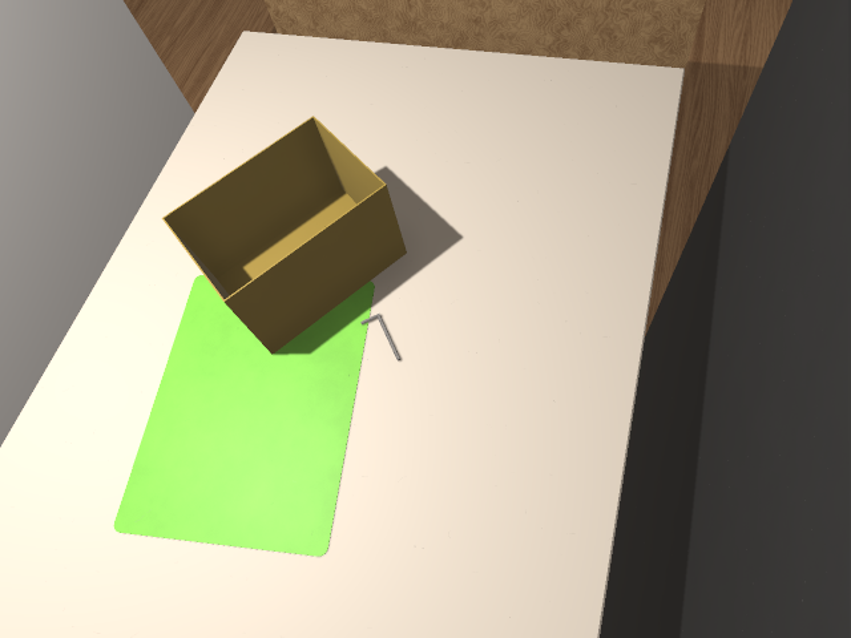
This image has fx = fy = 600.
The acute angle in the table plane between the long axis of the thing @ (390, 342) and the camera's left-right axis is 66 degrees.
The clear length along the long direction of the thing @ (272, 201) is 8 in.
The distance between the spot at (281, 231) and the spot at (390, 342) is 9 in.
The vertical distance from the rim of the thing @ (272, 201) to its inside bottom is 5 in.
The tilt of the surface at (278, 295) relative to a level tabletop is 90 degrees.
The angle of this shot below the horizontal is 62 degrees.
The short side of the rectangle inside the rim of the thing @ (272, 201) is 5 in.
